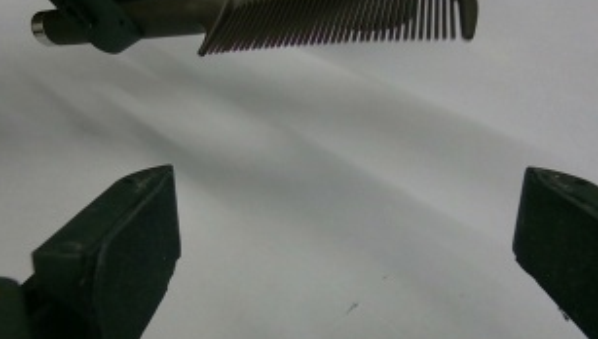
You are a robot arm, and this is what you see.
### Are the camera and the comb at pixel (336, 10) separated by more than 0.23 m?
no

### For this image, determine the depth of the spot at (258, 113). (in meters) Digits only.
0.251

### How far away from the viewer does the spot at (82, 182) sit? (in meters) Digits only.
0.218

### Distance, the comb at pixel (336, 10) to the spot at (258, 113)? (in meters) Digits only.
0.093

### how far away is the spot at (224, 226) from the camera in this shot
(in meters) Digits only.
0.196

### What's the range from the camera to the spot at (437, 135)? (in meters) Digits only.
0.233

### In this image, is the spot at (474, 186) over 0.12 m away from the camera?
yes

